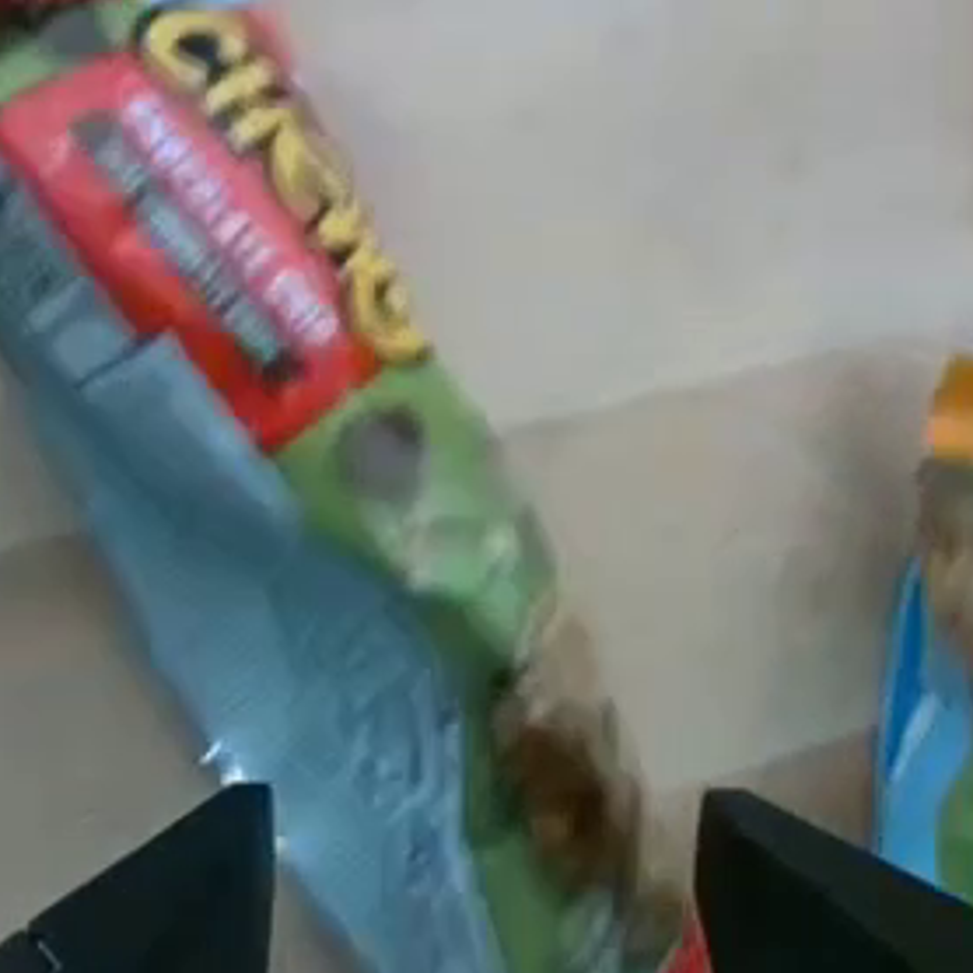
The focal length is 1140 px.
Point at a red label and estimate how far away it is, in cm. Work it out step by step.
Position in the image: (194, 250)
Edge pixels: (61, 80), (324, 412)
Apparent size = √((324 - 61)² + (412 - 80)²) = 424 px
True size ≈ 3.0 cm
Distance from the camera = focal length · true size / apparent size = 1140 · 3.0 / 424 = 8.1 cm
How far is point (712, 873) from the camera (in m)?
0.101
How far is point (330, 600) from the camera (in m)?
0.094
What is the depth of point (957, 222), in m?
0.131
